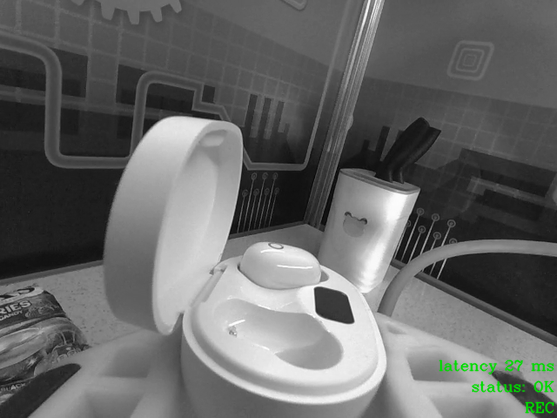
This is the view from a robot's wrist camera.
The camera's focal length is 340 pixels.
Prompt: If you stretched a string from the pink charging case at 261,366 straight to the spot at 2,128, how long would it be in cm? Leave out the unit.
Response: 49

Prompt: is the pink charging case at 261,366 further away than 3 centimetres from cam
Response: Yep.

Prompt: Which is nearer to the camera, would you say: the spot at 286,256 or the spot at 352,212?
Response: spot at 286,256

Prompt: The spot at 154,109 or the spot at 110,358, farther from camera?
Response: spot at 154,109

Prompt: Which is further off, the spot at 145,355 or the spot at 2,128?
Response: spot at 2,128

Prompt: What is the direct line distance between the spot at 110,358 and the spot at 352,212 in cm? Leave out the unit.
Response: 57

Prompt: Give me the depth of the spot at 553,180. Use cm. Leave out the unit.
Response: 65

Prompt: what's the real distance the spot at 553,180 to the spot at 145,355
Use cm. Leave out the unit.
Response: 81

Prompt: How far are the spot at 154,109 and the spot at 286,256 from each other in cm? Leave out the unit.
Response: 51

